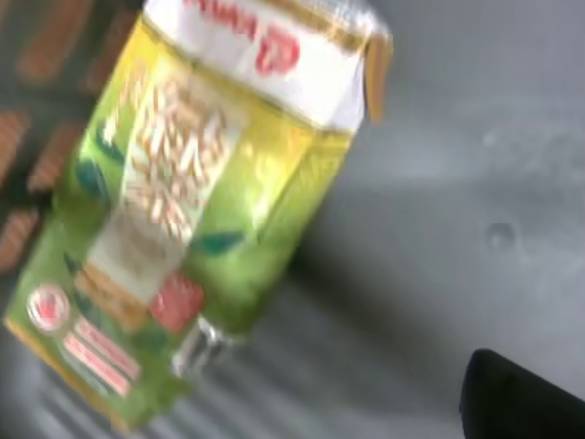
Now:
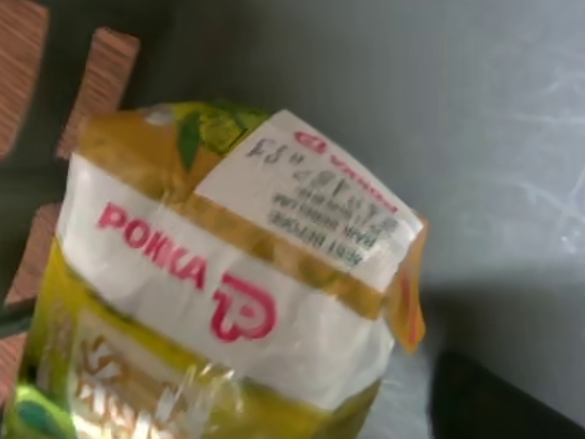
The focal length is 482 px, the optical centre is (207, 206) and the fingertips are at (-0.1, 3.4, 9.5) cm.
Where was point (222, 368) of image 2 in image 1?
[258, 93]
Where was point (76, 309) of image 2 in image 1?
[153, 64]
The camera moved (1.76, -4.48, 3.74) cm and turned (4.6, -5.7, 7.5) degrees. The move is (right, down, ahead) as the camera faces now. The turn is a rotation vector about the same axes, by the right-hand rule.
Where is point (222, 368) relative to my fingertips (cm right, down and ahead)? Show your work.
Same point in image 1: (258, 93)
Lens distortion: small
Without the rotation = (258, 93) rotated by (-4.6, 5.7, -7.5) degrees = (293, 123)
Parallax in y = 123 - 368 = -245 px
Pixels from centre = 123 - 206 = -83 px
Depth = (focal length * move down - pixels from centre * move ahead) / parallax = (482 * (-4.48) - (-83) * 3.74) / (-245) = (-2159.36 - (-310.42)) / (-245) = -1848.94 / (-245) = 7.5 cm
Right of the camera = (x - centre x) * depth / focal length = (222 - 207) * 7.5 / 482 = 0.2 cm
Down from the camera = (y - centre y) * depth / focal length = (368 - 206) * 7.5 / 482 = 2.5 cm
From the fingertips = (right, down, depth) - fingertips = (0.2, 2.5, 7.5) - (-0.1, 3.4, 9.5) = (0.3, -0.9, -2.0) cm
Between the fingers? maybe
